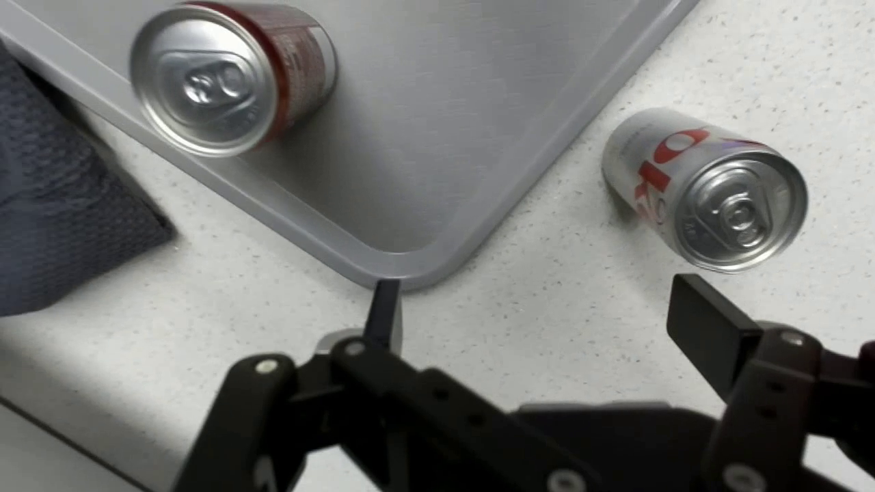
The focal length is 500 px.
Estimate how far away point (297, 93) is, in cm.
20.8
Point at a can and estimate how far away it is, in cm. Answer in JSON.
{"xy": [656, 164], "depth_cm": 22.7}
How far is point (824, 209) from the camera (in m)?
0.312
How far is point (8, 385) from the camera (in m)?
0.381
